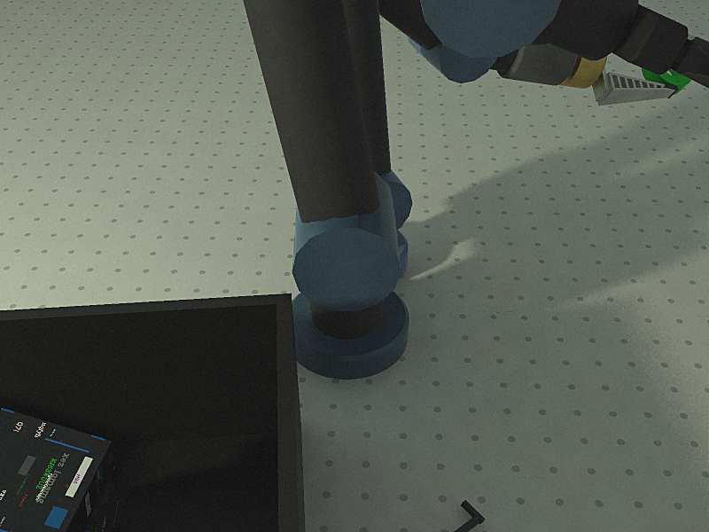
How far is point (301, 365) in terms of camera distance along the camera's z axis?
2.742 feet

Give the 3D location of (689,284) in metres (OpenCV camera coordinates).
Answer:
(0.404, 0.022, 0.937)

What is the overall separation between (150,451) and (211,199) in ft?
1.436

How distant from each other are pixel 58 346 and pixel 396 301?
1.182ft

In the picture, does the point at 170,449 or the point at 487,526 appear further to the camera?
the point at 170,449

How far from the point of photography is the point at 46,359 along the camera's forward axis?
67.5 cm

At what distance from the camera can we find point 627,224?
1.034m

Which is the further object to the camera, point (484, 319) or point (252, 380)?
point (484, 319)

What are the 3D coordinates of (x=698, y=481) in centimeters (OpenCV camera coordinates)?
(31.7, 19.9, 71.7)

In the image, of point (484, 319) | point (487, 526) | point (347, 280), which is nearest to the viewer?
point (487, 526)

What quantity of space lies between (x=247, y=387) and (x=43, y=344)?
18.1cm

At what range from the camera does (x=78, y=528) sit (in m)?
0.563

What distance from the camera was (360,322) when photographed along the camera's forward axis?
80.6 centimetres

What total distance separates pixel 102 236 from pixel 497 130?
0.622 meters

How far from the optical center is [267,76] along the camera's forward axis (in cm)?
65.1

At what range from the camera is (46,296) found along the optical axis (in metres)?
0.927

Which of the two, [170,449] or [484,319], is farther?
[484,319]

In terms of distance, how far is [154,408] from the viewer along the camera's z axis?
0.725 m

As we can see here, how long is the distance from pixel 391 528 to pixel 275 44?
0.422 meters

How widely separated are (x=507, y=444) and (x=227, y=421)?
27.1 cm

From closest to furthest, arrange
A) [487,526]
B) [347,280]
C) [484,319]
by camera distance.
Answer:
[487,526], [347,280], [484,319]

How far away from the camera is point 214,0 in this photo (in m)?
1.694

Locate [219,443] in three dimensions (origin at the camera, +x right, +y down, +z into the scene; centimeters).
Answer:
(-13.0, 17.2, 75.1)
